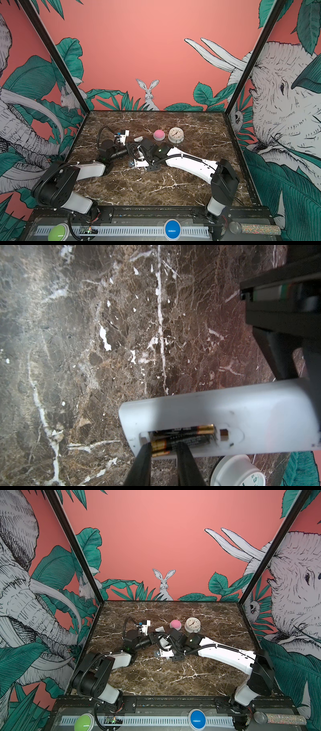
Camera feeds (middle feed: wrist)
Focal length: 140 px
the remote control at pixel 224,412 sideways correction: right by 3.6 centimetres
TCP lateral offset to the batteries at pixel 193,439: right by 2.1 centimetres
